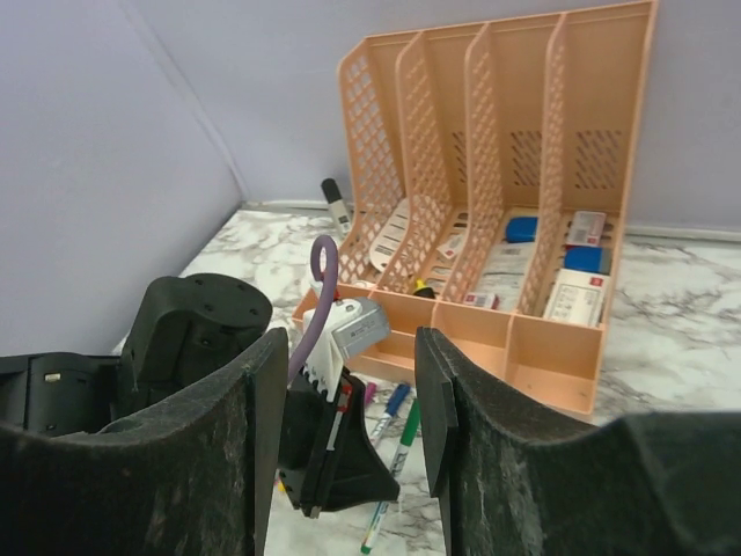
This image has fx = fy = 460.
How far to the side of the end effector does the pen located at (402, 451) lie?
Best guess: 3.9 cm right.
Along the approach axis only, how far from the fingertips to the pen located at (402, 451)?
8.3 cm.
